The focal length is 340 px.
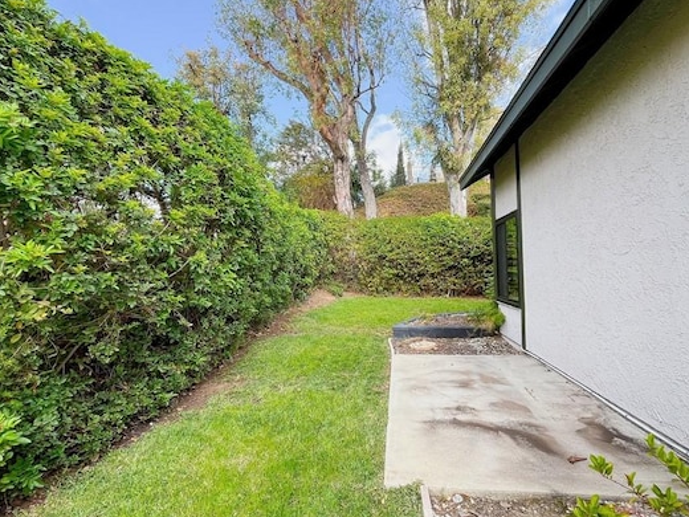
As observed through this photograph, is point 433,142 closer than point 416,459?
No

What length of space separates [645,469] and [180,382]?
4.01 m

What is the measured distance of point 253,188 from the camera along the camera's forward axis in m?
4.88

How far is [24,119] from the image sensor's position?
220 centimetres

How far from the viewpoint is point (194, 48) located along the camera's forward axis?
56.0 ft

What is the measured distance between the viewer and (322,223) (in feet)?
36.6

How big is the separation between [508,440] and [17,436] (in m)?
3.22

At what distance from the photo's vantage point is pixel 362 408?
3457 millimetres

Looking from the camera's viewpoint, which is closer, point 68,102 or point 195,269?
point 68,102

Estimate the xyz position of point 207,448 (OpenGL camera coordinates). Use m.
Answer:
(-1.12, -1.57, -2.94)

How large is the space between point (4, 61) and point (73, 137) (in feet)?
1.93

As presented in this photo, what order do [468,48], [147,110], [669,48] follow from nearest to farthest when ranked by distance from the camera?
[669,48]
[147,110]
[468,48]

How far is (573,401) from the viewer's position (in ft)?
10.7

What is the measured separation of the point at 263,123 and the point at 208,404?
18.9m

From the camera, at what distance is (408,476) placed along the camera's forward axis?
2310 mm

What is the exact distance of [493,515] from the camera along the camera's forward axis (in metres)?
1.96

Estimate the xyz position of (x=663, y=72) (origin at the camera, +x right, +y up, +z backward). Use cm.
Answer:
(231, 135, -230)

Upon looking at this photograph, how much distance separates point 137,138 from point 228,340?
271 centimetres

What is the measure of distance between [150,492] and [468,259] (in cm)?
961

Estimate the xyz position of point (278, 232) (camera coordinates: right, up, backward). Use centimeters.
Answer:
(-115, 47, -615)

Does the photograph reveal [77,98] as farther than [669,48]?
Yes

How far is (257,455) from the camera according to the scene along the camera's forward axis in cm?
280

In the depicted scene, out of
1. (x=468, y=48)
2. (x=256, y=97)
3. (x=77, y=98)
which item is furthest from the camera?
(x=256, y=97)
